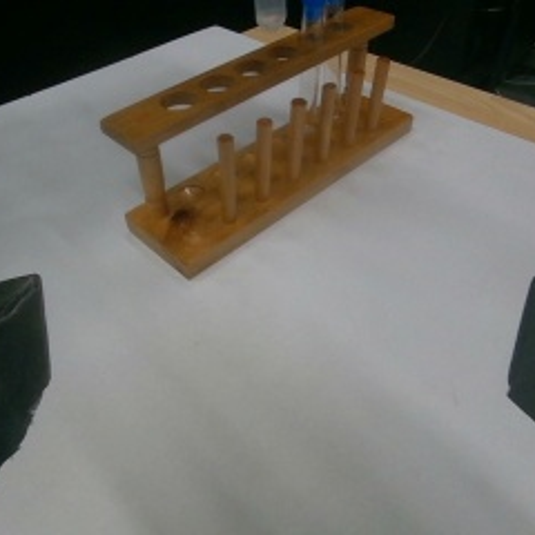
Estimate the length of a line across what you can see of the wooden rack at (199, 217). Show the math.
Actual size ≈ 10.2 cm
Edges: (233, 61), (298, 203)
Apparent size = √((298 - 233)² + (203 - 61)²) = 156 px
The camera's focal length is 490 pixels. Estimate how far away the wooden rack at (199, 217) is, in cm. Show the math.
Distance = focal length × actual size / apparent size = 490 × 10.2 / 156 = 32.0 cm
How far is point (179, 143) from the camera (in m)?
0.41
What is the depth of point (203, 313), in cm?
28.0
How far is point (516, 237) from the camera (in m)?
0.31
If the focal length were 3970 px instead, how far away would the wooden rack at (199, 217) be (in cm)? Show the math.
Distance = focal length × actual size / apparent size = 3970 × 10.2 / 156 = 259.6 cm
